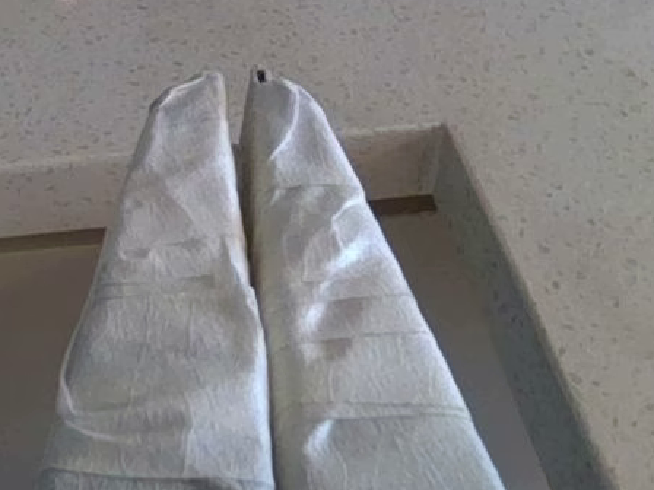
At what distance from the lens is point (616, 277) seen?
319mm

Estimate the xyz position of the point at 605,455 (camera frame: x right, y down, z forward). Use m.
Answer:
(0.073, 0.056, 0.279)

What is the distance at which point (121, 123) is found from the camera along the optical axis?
0.343m

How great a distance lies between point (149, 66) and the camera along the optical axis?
1.193 ft

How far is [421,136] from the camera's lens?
358 mm

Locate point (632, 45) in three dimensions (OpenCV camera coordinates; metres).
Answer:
(0.118, -0.080, 0.391)

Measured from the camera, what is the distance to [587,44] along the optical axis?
1.278 feet

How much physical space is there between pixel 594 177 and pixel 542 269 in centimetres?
4.8

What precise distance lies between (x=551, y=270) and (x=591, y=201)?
3.6 centimetres

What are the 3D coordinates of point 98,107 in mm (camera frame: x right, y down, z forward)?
(-88, -53, 348)

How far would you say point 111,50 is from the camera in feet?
1.210

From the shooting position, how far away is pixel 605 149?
354mm

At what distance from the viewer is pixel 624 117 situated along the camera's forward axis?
36.5 centimetres

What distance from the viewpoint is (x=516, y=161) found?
0.345 meters
